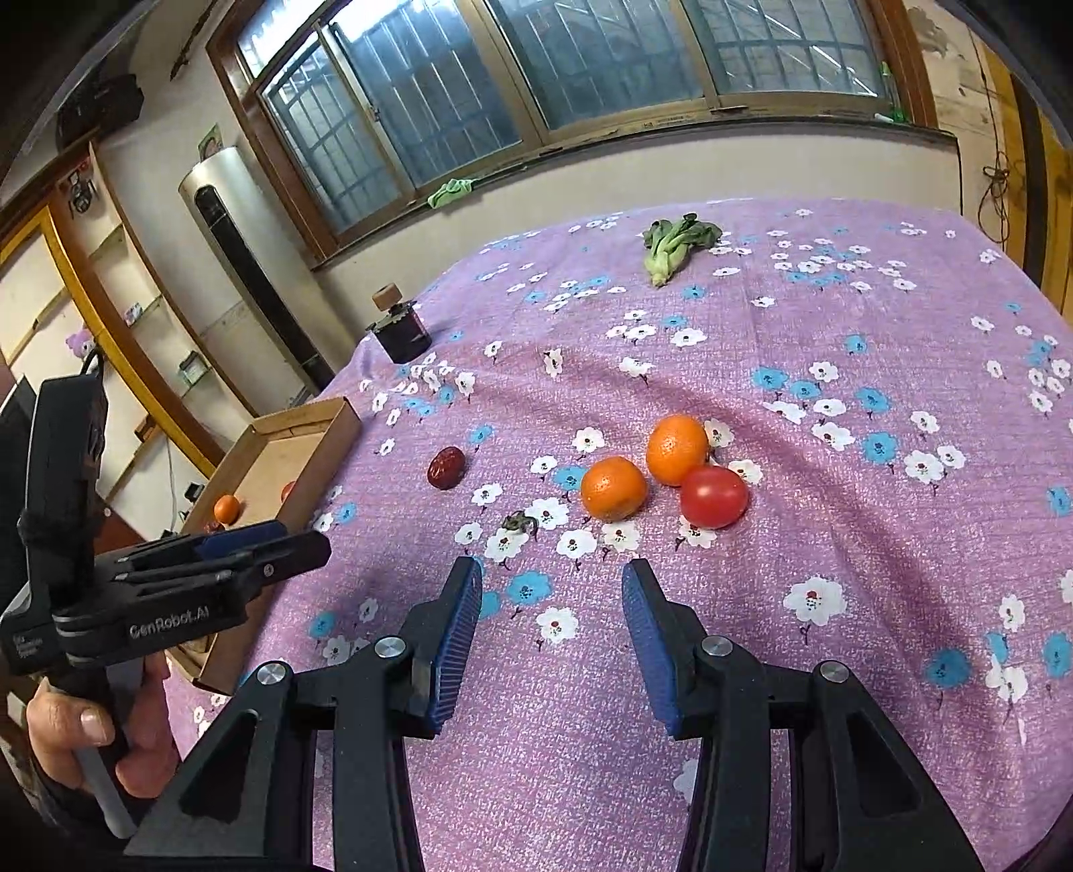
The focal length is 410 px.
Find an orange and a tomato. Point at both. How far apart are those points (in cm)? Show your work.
Orange: pixel (612, 485), depth ≈ 19.5 cm
Tomato: pixel (713, 492), depth ≈ 17.4 cm
Offset in the image plane ≈ 4.3 cm
Depth offset = 19.5 − 17.4 = 2.1 cm
Distance = √(offset in the image plane² + depth offset²) = √(4.3² + 2.1²) = 4.8 cm
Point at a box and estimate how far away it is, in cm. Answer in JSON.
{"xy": [303, 443], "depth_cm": 41.4}
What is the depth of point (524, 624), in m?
0.189
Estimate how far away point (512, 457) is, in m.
0.275
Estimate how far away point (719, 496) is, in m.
0.173
